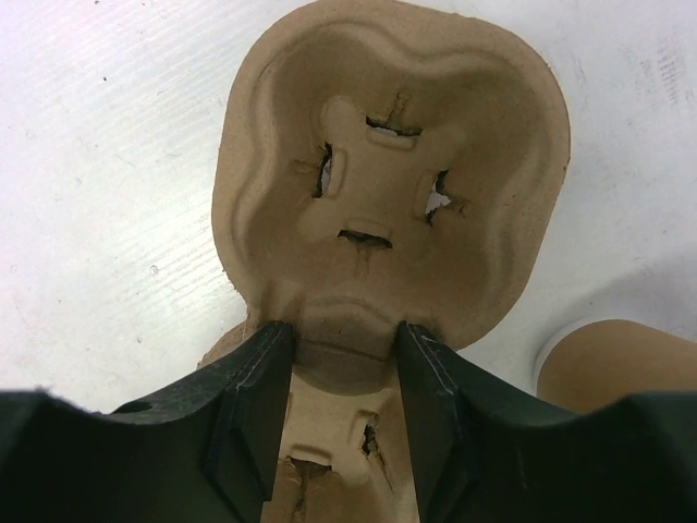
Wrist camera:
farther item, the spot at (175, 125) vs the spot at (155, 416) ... spot at (175, 125)
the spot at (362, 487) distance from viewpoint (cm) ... 19.5
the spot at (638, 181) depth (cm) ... 19.3
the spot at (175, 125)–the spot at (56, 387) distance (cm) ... 14.9
